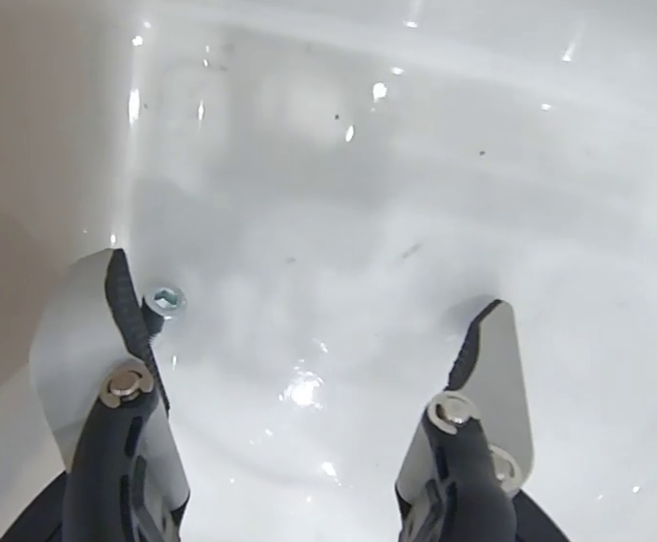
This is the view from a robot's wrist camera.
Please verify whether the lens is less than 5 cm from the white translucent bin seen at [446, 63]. nope
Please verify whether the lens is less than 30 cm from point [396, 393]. yep
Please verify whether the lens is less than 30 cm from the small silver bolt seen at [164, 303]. yep
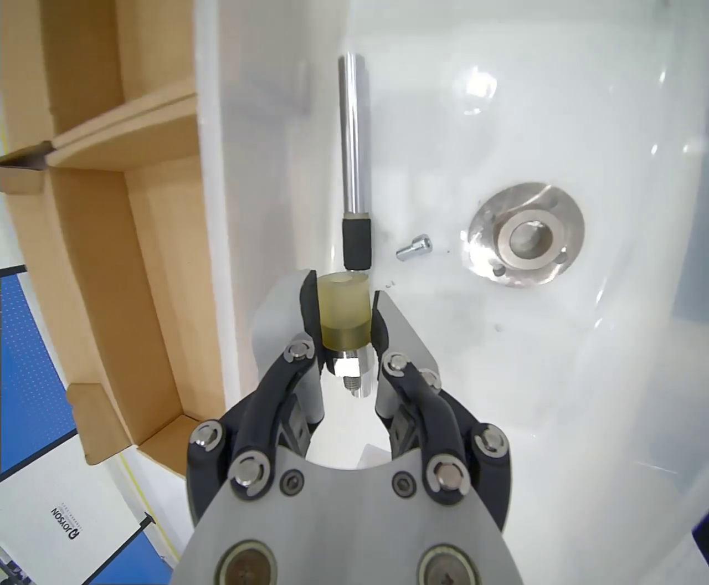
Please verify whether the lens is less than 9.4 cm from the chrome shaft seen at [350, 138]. nope
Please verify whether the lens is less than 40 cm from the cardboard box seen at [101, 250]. yep
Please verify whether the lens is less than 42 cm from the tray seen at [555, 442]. yep
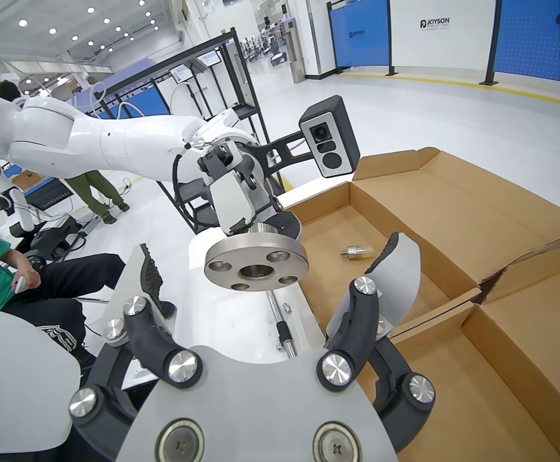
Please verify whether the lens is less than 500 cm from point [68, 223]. yep
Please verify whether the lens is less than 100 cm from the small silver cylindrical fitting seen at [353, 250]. yep
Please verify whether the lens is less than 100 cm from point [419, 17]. nope
